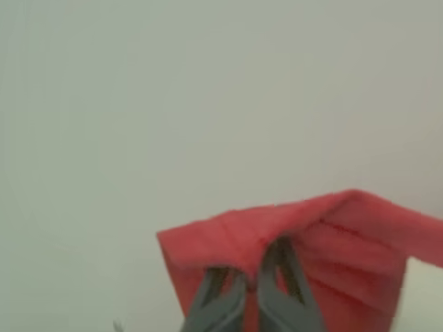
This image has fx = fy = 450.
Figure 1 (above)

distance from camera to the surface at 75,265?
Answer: 222 mm
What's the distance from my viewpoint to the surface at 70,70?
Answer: 233 mm
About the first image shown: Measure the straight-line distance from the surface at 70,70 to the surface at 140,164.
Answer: 57 mm
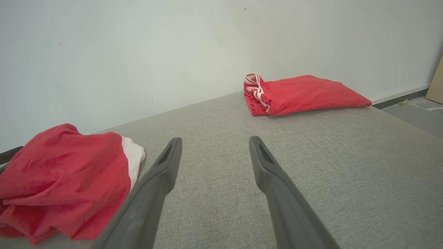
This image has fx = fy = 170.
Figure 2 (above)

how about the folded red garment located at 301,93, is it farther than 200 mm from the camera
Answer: Yes
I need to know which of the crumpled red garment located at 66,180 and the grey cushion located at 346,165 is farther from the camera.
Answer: The grey cushion
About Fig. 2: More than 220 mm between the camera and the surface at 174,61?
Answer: Yes
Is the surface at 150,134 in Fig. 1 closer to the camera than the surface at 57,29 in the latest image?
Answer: Yes
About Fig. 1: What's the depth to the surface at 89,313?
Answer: 225 mm
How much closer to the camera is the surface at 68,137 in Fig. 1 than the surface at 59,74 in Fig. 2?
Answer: 298 mm
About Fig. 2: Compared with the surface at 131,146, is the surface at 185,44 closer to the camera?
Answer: No
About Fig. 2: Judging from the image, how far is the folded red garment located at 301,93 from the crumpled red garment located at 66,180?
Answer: 352 mm
